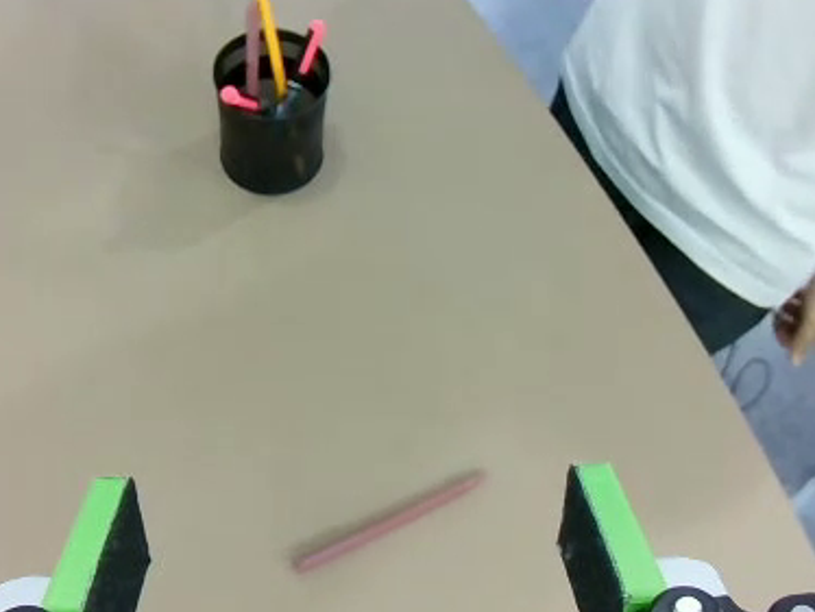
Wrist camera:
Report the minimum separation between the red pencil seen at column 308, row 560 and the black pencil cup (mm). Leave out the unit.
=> 241
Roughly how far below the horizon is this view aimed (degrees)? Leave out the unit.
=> 64
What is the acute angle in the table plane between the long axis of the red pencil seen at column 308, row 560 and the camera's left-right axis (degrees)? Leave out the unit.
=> 28
